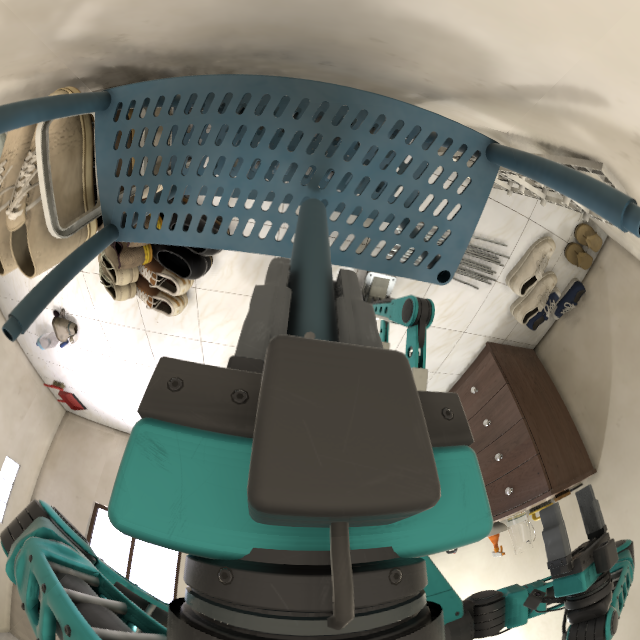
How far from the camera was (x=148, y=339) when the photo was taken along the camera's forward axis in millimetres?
1198

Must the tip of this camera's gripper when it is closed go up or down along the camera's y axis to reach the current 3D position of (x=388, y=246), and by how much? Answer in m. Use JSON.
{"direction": "up", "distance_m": 0.074}

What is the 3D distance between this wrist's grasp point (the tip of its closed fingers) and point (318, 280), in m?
0.02

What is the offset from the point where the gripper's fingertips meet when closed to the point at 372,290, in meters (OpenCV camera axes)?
(0.195, -0.086, 0.823)

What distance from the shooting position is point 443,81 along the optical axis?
0.25 m

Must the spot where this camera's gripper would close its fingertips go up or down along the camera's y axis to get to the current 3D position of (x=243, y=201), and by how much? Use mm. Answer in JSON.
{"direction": "up", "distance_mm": 120}

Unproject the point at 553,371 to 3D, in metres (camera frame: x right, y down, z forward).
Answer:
(1.271, 0.280, 1.108)

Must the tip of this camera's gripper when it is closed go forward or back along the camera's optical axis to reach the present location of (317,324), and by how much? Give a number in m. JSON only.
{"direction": "back", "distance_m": 0.043}

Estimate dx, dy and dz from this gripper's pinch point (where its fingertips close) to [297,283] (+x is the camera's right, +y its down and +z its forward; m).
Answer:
(-0.006, 0.002, -0.019)

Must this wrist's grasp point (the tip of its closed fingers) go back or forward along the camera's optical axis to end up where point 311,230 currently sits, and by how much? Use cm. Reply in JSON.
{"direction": "forward", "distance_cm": 3.2}

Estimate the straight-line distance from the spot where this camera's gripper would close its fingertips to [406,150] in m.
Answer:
0.22

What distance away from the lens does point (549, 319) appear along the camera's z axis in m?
1.14

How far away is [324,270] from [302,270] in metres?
0.01

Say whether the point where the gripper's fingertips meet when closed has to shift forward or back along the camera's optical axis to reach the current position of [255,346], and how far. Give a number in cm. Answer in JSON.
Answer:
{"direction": "back", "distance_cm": 6.4}

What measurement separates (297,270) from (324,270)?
0.01 m

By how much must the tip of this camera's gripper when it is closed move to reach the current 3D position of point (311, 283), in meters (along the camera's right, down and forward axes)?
(0.001, 0.003, -0.021)

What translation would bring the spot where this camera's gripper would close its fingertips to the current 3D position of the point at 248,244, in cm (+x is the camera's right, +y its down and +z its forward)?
(-8.6, -7.6, 18.0)

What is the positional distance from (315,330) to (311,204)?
169mm

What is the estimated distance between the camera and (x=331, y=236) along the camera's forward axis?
88.9 cm

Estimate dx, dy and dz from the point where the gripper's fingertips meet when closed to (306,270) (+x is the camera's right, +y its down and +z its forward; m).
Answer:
(-0.002, -0.006, -0.011)
